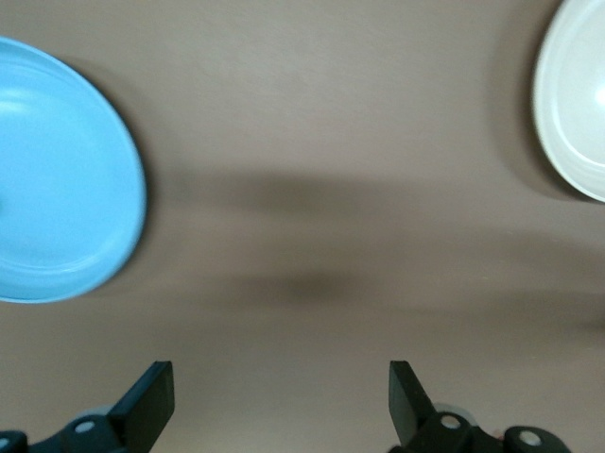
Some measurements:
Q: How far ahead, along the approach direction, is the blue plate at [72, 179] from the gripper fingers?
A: Roughly 13.5 cm
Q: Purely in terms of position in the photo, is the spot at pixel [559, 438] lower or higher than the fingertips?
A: Lower
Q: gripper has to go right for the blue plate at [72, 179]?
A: No
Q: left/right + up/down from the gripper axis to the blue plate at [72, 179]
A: Left: 17.6 cm; up: 9.1 cm
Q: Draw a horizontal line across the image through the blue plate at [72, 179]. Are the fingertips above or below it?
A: Below
